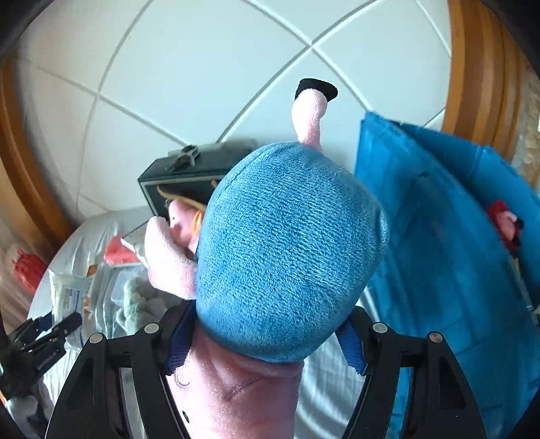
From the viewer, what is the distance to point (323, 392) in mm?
255

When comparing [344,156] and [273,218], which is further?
[344,156]

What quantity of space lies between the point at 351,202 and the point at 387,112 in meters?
0.576

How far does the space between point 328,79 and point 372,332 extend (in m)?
0.521

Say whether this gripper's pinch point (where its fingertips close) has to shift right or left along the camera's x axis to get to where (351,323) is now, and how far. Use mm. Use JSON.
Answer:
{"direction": "right", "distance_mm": 37}

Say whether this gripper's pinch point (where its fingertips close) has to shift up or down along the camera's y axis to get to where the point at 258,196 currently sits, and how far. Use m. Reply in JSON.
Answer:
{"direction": "up", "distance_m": 0.049}

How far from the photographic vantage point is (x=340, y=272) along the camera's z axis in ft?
0.238

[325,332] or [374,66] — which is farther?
[374,66]

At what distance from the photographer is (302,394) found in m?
0.258

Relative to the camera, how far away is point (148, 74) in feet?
1.034

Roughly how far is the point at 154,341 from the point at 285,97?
50.5 cm

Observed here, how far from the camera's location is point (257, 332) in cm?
7.7

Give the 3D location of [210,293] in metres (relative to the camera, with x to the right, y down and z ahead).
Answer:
(-0.024, 0.029, 0.085)

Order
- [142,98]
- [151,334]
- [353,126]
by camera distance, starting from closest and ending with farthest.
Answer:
[151,334], [142,98], [353,126]

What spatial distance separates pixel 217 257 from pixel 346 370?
0.338 m

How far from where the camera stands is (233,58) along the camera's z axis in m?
0.336

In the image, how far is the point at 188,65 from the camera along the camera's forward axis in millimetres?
326

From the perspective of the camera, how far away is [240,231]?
0.080 m

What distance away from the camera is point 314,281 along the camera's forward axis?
0.073 m

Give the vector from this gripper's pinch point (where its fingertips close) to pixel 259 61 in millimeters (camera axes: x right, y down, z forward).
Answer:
(-16, -401, 221)

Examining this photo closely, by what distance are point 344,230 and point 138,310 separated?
0.391 metres

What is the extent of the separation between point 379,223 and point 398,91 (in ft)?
1.939

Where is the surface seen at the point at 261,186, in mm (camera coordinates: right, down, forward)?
(-2, -16, 80)

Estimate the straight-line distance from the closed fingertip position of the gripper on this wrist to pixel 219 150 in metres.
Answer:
0.447

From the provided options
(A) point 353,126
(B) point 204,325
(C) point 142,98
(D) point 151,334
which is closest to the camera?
(D) point 151,334

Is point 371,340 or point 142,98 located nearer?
point 371,340

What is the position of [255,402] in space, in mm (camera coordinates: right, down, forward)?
(-5, 81, 71)
